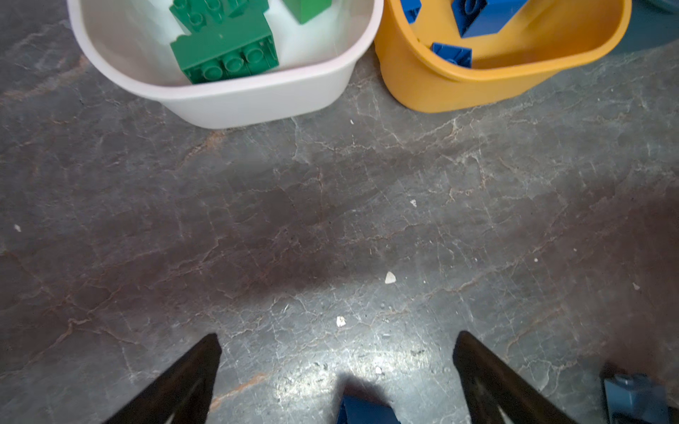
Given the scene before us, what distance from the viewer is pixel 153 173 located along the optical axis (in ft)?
0.584

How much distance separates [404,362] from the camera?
18.0cm

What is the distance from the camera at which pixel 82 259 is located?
16.7 centimetres

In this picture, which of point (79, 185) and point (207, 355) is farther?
point (79, 185)

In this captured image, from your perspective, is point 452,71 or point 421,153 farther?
point 421,153

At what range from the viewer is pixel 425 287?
18.8 centimetres

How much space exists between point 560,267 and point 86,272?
14.38 inches

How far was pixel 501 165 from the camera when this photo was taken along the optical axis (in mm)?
206

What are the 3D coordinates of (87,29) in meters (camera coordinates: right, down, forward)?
(-0.124, -0.084, 0.119)

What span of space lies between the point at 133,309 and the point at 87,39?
0.153 metres

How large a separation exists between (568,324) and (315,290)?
210mm

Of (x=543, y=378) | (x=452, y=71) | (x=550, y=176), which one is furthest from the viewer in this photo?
(x=550, y=176)

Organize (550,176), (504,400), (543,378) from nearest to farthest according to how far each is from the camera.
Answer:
(504,400) → (543,378) → (550,176)

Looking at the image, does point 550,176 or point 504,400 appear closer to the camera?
point 504,400

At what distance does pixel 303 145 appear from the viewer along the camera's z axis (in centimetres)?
19.1

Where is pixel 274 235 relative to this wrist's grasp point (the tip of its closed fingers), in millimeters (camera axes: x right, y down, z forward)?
(-47, -33, 88)

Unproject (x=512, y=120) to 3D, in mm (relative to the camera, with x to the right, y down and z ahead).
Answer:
(156, -75, 212)

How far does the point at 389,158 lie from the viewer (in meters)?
0.197

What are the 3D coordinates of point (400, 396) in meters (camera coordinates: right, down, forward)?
(0.047, 0.130, 0.177)

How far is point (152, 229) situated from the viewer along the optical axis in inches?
6.84

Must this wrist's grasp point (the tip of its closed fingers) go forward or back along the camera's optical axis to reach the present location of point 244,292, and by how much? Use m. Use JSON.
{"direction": "forward", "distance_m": 0.081}

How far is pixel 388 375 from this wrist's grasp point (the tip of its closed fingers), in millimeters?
113

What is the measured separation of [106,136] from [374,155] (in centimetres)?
20.3

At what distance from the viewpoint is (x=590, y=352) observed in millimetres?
195

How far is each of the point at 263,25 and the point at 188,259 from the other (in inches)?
6.37

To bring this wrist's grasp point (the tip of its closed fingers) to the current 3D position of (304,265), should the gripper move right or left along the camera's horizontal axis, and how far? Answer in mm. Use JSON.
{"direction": "left", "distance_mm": 24}

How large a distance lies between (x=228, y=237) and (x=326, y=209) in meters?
0.076
